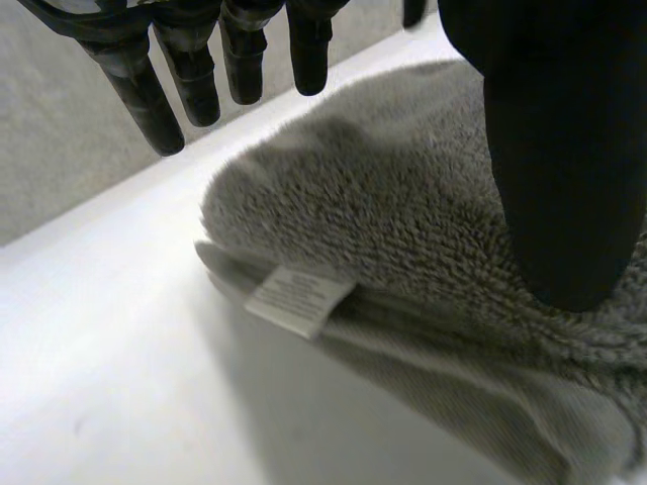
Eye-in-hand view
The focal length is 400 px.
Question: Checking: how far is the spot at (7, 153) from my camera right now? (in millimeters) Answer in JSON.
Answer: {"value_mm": 545}

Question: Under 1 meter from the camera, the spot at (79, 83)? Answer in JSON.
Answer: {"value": true}

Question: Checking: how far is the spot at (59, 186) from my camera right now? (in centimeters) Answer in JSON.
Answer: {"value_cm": 57.7}

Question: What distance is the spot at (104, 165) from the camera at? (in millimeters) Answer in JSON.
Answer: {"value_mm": 594}

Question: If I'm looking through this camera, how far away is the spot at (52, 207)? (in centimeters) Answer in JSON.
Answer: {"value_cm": 58.0}

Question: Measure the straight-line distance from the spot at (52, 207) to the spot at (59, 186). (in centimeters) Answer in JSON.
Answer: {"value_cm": 3.3}

